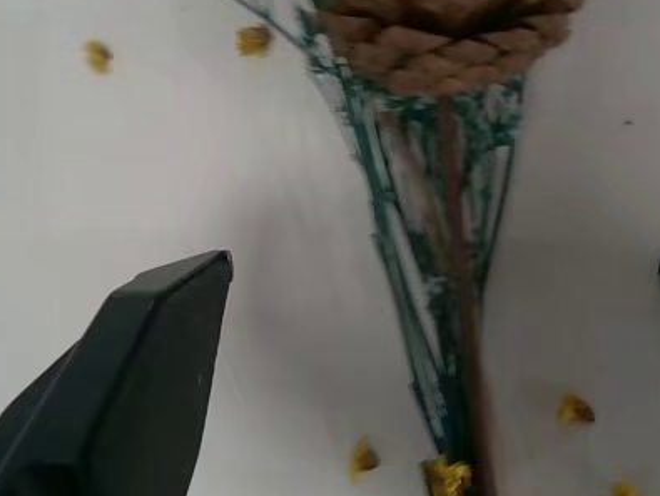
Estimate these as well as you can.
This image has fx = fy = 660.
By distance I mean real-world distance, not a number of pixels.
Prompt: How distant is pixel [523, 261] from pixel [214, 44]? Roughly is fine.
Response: 7 centimeters

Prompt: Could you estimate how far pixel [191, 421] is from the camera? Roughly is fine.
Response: 9 centimeters

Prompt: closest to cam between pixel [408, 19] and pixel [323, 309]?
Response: pixel [408, 19]

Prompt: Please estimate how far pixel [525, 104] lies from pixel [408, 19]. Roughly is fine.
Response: 3 centimeters

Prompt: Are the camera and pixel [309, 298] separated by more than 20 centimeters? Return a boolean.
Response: false

